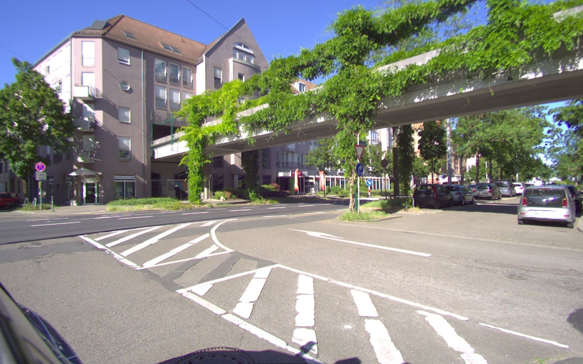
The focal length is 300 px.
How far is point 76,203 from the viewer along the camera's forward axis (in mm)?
27650

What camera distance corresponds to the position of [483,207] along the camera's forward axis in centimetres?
2059

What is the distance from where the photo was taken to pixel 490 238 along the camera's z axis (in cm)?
851

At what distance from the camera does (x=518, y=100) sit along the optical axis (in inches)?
502

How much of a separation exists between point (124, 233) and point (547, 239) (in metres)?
12.4

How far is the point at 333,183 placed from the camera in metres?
49.5

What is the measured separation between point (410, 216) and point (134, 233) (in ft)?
40.3

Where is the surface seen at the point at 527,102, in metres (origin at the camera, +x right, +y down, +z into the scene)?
(9.94, -3.16, 12.53)

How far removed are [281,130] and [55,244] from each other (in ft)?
40.0

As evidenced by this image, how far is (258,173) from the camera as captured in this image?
27.8 meters

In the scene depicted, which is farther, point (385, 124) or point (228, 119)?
point (228, 119)

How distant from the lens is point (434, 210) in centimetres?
1832

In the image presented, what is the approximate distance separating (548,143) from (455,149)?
30.5m

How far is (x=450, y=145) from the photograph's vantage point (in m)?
29.4

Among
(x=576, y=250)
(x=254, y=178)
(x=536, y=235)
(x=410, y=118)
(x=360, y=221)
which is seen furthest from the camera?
(x=254, y=178)

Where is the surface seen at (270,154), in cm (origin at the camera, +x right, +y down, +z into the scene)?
(-214, -335, 3996)

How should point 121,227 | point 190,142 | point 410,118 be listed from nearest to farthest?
point 121,227 < point 410,118 < point 190,142

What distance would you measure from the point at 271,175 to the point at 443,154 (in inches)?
827

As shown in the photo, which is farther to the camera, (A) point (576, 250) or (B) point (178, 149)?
(B) point (178, 149)

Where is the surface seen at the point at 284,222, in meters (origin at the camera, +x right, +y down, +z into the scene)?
(-0.09, 1.67, 12.39)

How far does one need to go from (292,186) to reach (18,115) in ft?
104

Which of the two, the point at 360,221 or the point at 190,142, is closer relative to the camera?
the point at 360,221

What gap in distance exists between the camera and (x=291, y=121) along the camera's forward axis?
16.6 m
